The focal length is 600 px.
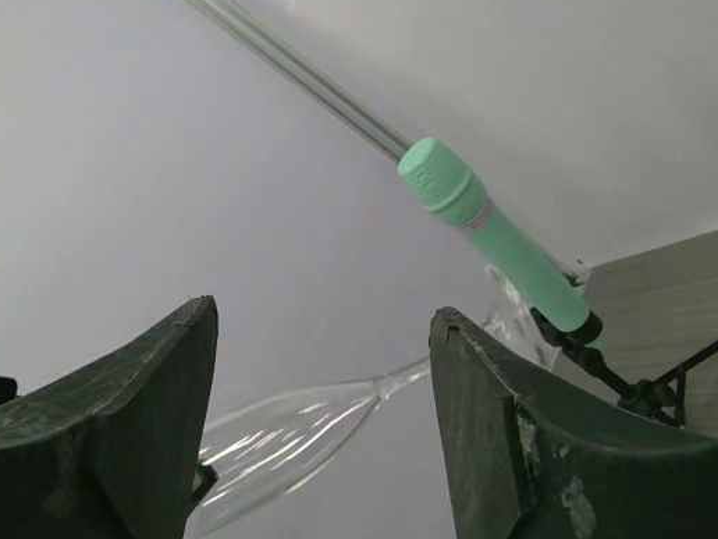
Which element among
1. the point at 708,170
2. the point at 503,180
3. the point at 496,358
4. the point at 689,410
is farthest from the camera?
the point at 503,180

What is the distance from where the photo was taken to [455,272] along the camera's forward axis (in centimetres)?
93.0

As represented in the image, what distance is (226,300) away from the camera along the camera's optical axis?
77.7 cm

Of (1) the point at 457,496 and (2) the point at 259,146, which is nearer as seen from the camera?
(1) the point at 457,496

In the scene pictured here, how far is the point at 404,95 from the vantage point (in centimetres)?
84.4

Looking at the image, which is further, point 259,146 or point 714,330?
point 259,146

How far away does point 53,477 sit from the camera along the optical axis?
0.06m

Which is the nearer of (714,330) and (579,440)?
(579,440)

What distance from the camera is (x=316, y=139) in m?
0.88

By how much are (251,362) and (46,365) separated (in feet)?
0.79

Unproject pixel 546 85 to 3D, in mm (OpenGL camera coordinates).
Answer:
(221, 218, -716)

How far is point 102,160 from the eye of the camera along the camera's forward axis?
749mm

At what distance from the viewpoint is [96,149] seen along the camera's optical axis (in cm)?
74.9

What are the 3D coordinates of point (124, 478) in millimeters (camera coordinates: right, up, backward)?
(-34, -30, -85)

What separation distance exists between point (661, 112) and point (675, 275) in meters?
0.21

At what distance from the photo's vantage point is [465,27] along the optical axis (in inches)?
27.70

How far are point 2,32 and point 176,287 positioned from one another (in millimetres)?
393

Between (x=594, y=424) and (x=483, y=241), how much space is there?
1.255 ft

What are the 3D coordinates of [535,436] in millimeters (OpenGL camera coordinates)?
(22, -21, -76)

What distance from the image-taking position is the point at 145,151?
0.77 m

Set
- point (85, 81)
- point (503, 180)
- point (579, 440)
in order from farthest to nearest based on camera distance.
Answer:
point (503, 180) → point (85, 81) → point (579, 440)

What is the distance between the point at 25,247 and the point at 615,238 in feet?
2.56

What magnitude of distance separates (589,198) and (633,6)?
293mm
